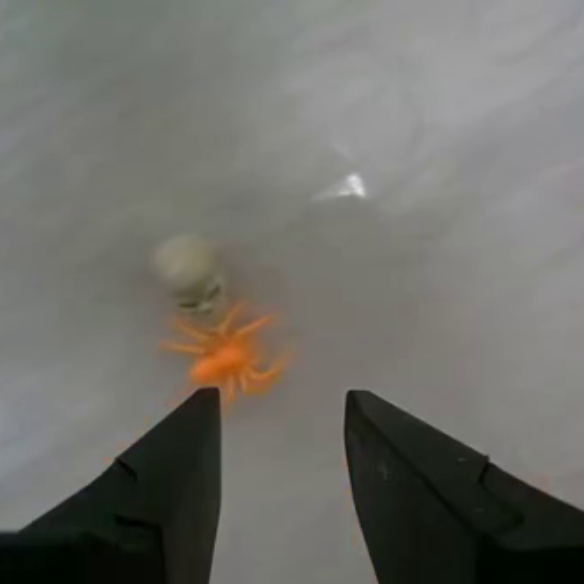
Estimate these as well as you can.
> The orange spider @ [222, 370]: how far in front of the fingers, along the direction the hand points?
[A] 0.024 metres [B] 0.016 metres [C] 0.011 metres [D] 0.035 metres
D
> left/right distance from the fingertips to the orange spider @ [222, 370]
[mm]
13 millimetres left.
